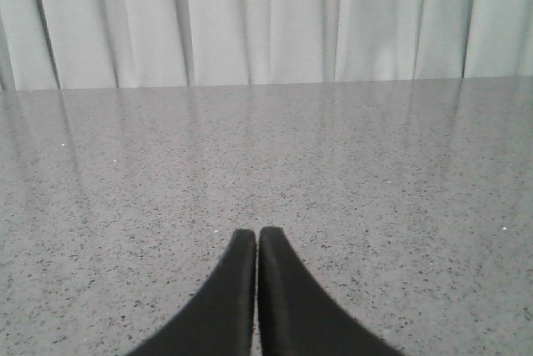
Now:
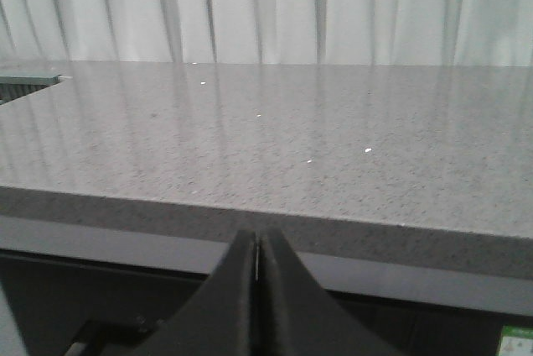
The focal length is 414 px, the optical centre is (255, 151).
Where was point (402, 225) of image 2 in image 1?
out of view
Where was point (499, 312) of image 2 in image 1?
out of view
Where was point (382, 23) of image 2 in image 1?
[254, 37]
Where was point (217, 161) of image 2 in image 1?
out of view
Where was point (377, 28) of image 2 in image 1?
[249, 43]
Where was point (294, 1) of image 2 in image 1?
[147, 12]
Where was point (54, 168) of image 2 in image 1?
out of view
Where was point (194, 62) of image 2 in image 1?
[27, 90]
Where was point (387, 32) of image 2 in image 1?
[261, 47]
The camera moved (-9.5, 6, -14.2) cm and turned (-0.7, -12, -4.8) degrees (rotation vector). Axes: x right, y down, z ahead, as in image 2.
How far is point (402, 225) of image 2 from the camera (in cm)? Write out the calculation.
In image 1: out of view, so can't triangulate
Depth ~ 33.5 cm
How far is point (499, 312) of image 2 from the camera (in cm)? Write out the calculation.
In image 1: out of view, so can't triangulate
Depth ~ 35.1 cm
